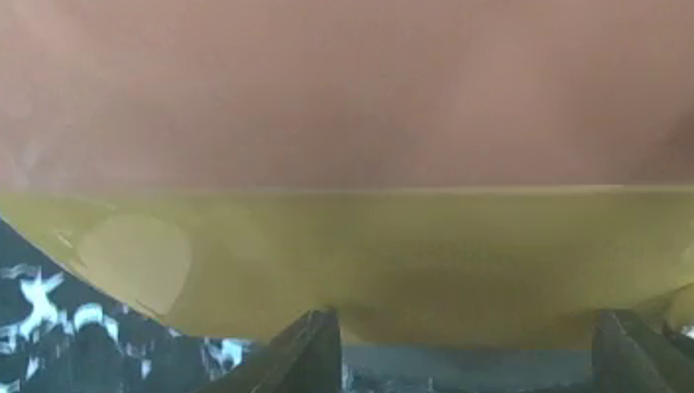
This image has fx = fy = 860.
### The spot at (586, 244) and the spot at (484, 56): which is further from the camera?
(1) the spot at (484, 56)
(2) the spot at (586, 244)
2

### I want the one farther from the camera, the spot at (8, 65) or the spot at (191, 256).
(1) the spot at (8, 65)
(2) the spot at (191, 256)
2

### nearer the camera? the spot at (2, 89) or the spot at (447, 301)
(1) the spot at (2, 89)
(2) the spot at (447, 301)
1

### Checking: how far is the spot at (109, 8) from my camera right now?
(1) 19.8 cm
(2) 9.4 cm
2

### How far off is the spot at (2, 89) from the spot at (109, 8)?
2.0 cm

